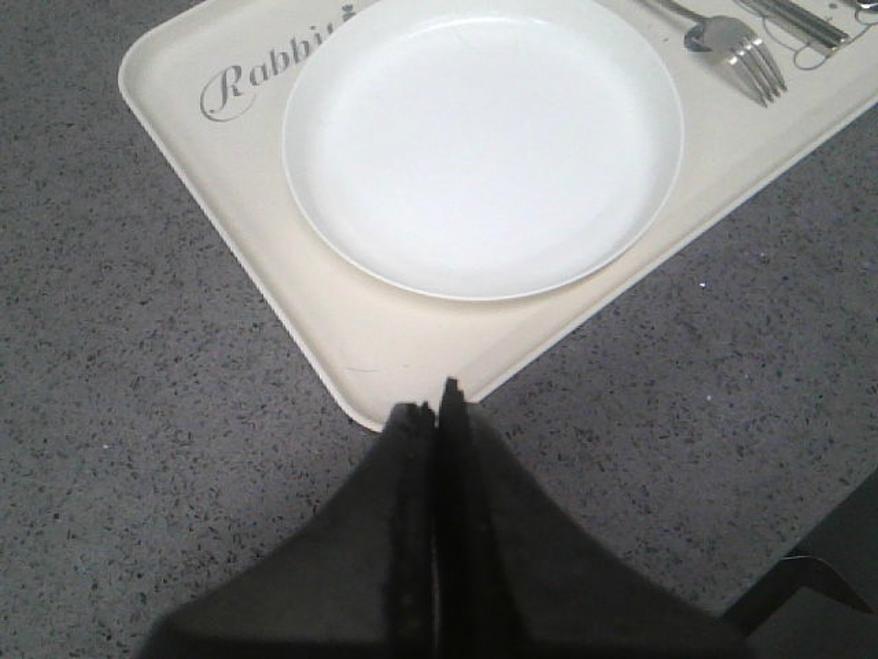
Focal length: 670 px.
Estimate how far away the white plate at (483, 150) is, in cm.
30.8
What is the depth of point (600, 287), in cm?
29.4
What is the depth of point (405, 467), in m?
0.095
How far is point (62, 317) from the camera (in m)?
0.307
